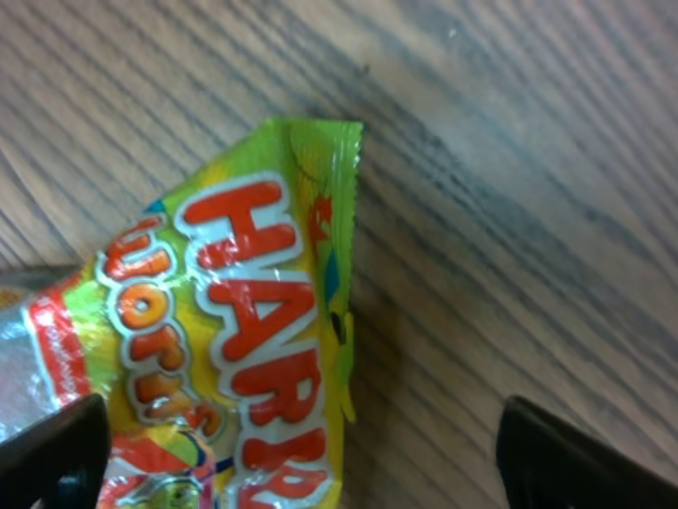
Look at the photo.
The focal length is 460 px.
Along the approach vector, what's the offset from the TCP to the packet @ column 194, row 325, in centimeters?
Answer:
0.8 cm.
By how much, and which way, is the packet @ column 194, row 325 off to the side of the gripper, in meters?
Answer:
Left 0.022 m.
